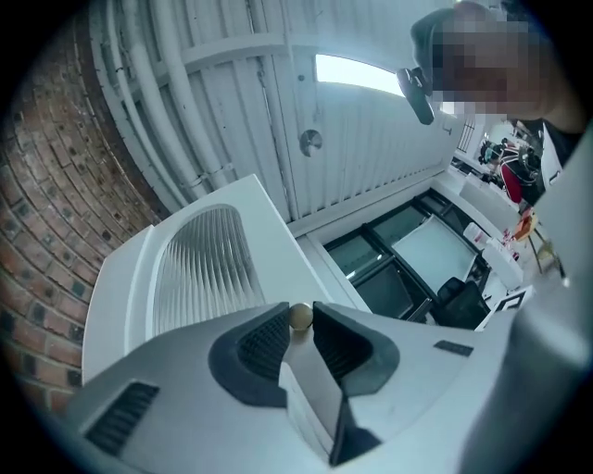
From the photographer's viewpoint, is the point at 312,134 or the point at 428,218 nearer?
the point at 312,134

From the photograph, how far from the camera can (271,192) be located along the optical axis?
1.485 m

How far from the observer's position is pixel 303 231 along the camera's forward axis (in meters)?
1.825

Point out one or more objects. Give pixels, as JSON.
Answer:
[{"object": "knob", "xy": [299, 317]}]

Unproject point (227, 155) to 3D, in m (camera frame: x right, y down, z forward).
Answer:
(-0.612, -0.693, 1.022)

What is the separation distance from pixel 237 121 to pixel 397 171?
2.726 meters

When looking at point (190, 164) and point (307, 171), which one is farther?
point (307, 171)

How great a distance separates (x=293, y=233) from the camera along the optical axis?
69.53 inches

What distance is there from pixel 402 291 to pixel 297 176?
82.04 inches

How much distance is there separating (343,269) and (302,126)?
6.011ft

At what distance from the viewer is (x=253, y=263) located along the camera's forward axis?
5.83 inches

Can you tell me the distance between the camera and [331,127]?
1.218 meters

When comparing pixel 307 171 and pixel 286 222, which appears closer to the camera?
pixel 307 171

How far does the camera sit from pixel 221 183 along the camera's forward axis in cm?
80.4

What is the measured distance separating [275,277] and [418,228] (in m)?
3.010

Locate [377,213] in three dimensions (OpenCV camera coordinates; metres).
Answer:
(1.406, -0.408, 2.308)

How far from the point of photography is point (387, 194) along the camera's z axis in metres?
2.180

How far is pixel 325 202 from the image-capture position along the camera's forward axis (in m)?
1.951
